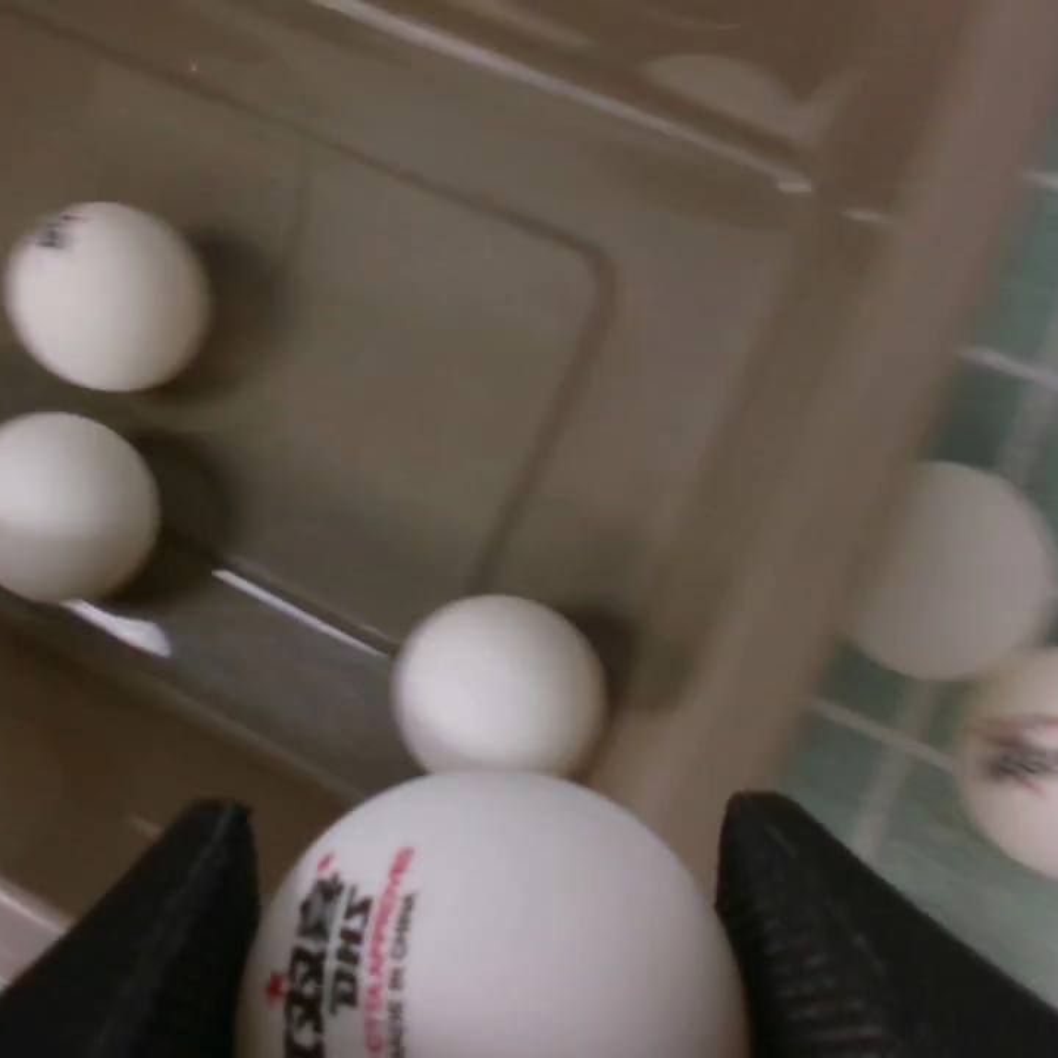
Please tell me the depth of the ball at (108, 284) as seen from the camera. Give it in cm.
28.2
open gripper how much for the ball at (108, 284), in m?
0.044
